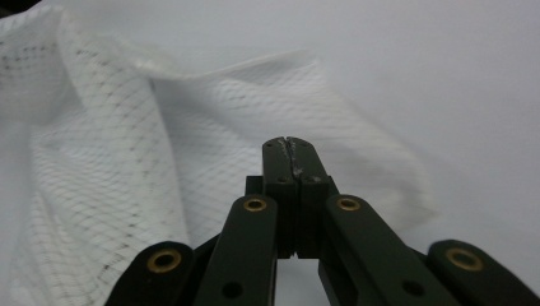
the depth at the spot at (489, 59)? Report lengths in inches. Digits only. 6.9
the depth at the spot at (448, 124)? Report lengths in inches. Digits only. 6.3
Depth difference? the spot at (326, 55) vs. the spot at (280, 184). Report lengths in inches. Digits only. 5.3
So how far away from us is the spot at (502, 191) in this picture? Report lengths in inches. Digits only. 5.3
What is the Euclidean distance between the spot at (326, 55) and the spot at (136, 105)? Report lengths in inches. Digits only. 5.6
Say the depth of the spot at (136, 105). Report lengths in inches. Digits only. 6.5
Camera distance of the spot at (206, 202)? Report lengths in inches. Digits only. 6.3
